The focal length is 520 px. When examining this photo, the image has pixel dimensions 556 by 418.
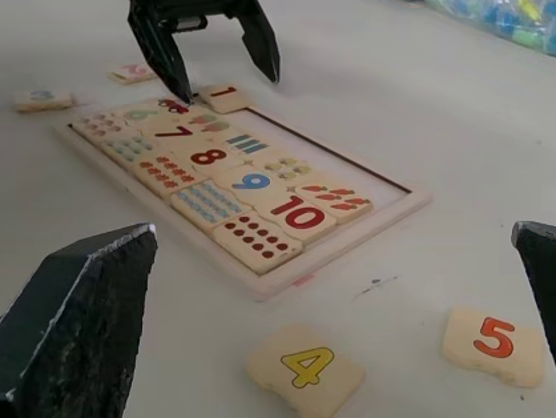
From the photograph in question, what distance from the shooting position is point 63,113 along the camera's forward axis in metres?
0.365

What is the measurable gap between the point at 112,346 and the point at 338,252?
0.616 ft

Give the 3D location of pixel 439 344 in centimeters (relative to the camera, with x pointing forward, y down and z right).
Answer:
(21.0, 5.6, 6.6)

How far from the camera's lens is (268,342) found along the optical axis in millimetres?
204

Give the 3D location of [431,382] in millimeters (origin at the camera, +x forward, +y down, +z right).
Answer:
(193, 66, 58)

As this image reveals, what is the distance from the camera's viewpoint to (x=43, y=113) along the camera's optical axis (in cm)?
36.2

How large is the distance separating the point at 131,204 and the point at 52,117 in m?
0.128

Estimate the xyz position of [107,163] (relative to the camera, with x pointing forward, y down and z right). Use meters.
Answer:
(0.309, -0.028, -0.105)

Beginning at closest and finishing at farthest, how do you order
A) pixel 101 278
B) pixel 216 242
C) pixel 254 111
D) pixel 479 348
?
1. pixel 101 278
2. pixel 479 348
3. pixel 216 242
4. pixel 254 111

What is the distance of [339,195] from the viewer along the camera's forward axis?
296 mm

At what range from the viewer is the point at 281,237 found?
0.258 meters

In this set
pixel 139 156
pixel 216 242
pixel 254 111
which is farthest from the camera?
pixel 254 111

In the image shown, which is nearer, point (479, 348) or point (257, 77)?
point (479, 348)

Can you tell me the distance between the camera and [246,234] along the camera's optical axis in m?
0.258

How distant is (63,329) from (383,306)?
0.594ft

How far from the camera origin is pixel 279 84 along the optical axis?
1.442 feet

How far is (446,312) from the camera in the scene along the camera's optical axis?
8.89 inches

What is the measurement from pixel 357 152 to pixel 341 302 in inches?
5.78

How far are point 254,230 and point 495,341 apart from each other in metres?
0.123

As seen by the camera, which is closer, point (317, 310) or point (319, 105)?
point (317, 310)

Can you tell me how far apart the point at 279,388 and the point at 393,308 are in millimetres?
68

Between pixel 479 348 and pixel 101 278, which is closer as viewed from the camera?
pixel 101 278

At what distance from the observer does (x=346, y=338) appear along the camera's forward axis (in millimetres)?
209
